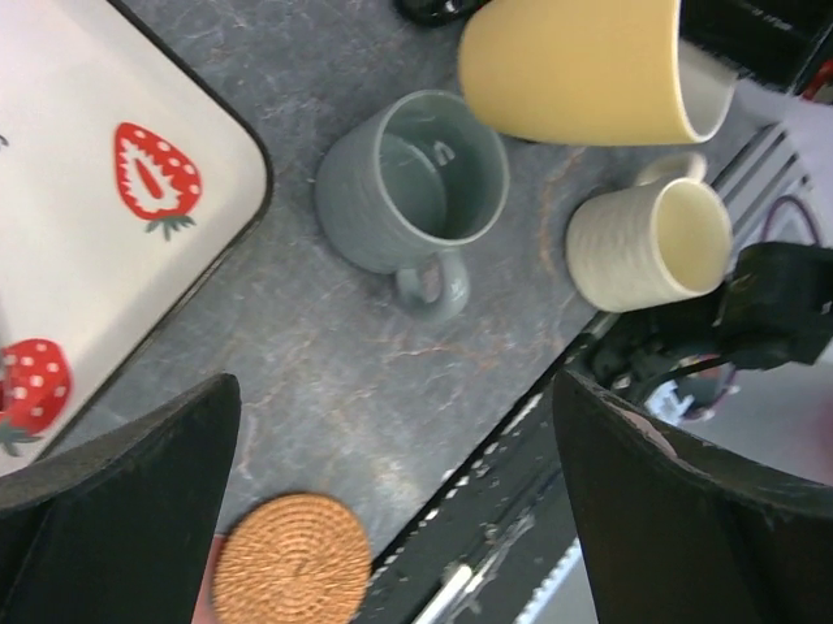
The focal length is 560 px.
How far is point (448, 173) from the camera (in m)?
0.394
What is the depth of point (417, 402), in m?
0.399
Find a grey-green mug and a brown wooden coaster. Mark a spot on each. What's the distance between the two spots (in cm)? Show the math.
Grey-green mug: pixel (413, 182), depth ≈ 39.9 cm
Brown wooden coaster: pixel (289, 579), depth ≈ 34.3 cm
Gap in the image plane ≈ 26.7 cm
Depth gap = 39.9 - 34.3 = 5.6 cm
Distance = √(gap in the image plane² + depth gap²) = √(26.7² + 5.6²) = 27.3 cm
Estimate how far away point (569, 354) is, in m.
0.471
